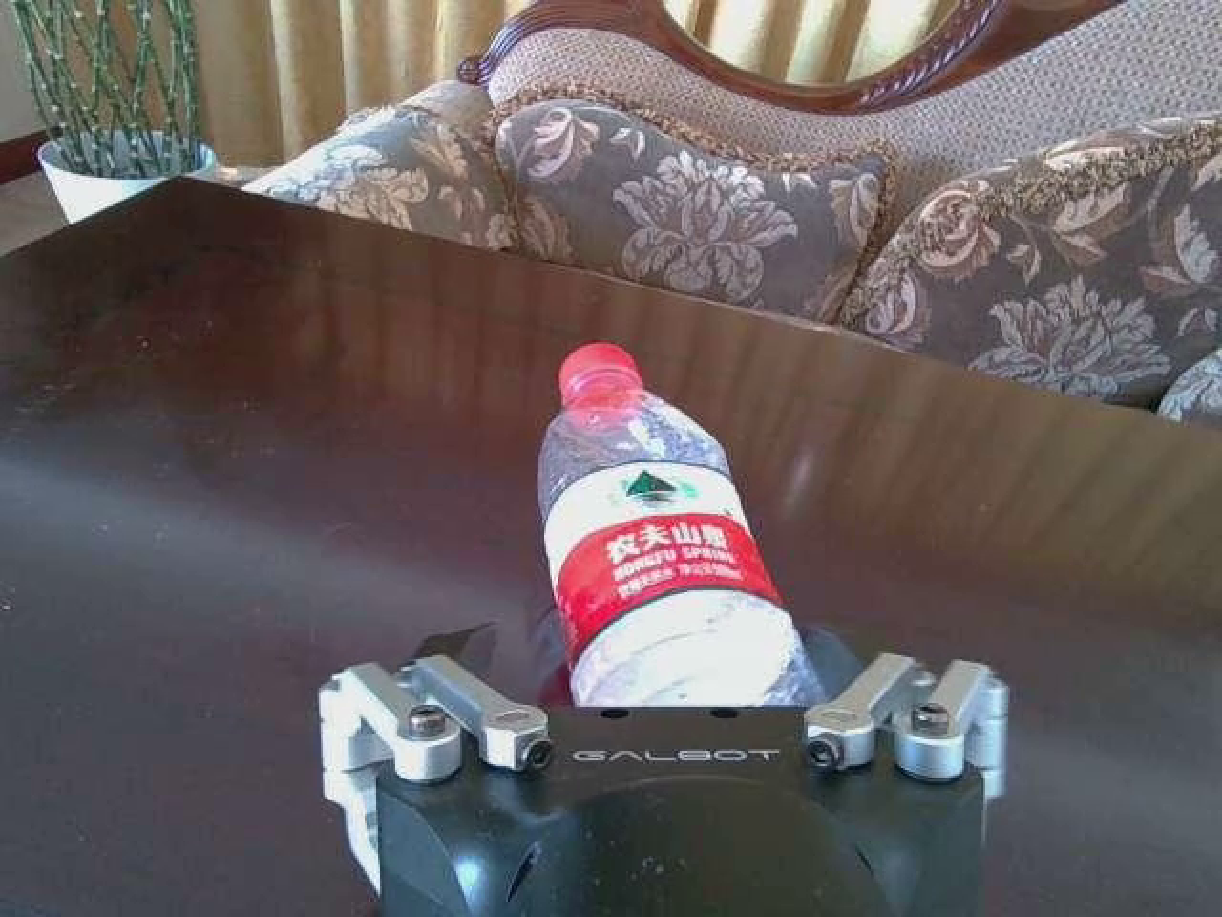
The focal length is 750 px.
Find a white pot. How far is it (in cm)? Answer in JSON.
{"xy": [83, 195], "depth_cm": 153.5}
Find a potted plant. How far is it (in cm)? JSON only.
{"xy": [107, 62], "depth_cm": 148.9}
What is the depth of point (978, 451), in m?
0.38
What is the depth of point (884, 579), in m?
0.30
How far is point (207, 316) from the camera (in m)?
0.36
